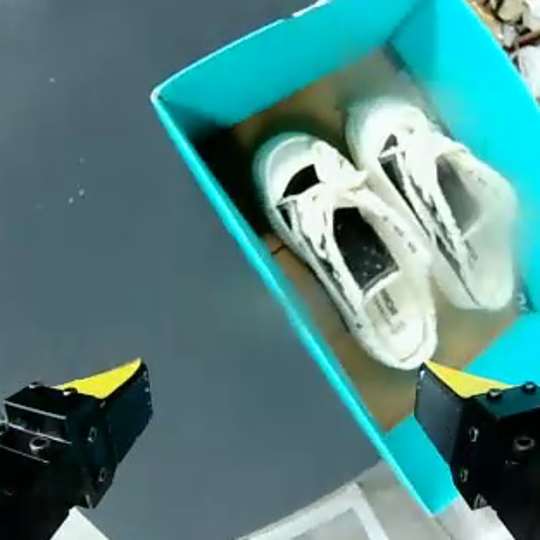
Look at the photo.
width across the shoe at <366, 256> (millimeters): 87
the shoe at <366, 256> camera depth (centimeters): 31.2
